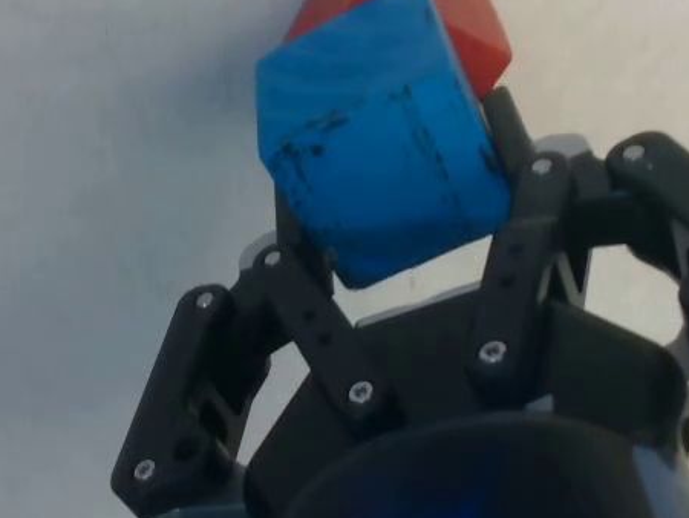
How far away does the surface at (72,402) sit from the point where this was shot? The distance between the lens and the surface at (72,402) is 41.1 centimeters.
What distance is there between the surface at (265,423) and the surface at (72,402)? The straight-line distance between the surface at (265,423) and the surface at (72,402) is 8.8 centimeters.
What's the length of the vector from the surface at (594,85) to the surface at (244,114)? Measured in 3D, the distance from the surface at (594,85) to the surface at (244,114) is 12.1 centimeters.
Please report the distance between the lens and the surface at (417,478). The surface at (417,478) appears at a camera distance of 11.6 centimeters.
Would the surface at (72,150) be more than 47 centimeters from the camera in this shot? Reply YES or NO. NO
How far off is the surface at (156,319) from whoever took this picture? From where the picture was taken, the surface at (156,319) is about 38.3 centimeters away.
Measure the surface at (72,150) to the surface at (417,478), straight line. In the real scene, the surface at (72,150) and the surface at (417,478) are separated by 25.0 centimeters, point to point.
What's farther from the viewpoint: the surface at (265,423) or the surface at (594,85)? For the surface at (265,423) versus the surface at (594,85), the deeper object is the surface at (265,423).
